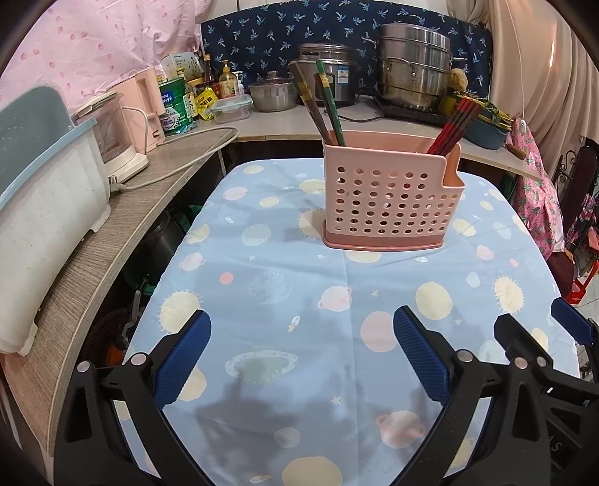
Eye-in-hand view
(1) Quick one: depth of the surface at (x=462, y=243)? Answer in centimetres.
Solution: 30.1 cm.
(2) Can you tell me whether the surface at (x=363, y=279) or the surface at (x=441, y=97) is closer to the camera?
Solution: The surface at (x=363, y=279).
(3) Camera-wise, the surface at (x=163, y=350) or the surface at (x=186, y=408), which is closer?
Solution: The surface at (x=163, y=350).
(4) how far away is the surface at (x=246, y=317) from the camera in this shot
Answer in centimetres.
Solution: 24.9 cm.
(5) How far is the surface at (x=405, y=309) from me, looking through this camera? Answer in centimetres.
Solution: 10.3 cm.
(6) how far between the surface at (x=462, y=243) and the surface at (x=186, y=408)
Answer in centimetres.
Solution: 43.3 cm.
